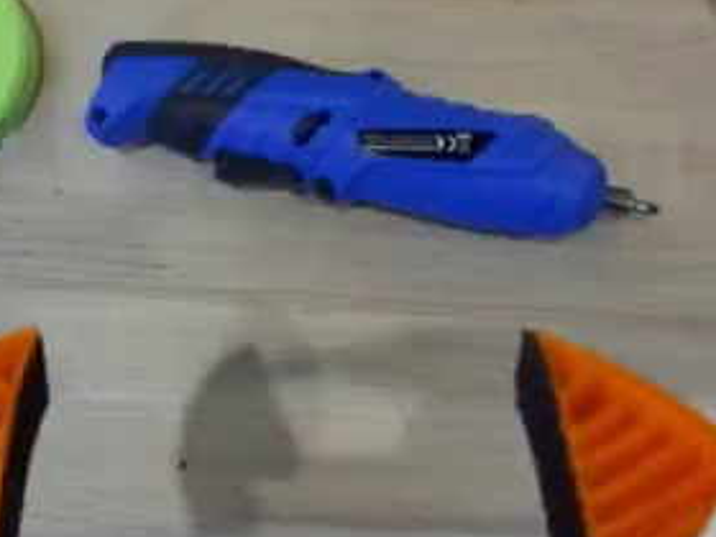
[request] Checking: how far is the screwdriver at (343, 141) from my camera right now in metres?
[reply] 0.356
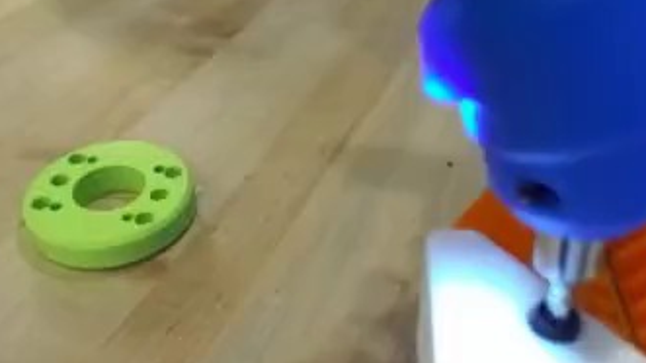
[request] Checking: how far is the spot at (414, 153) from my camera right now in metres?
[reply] 0.459
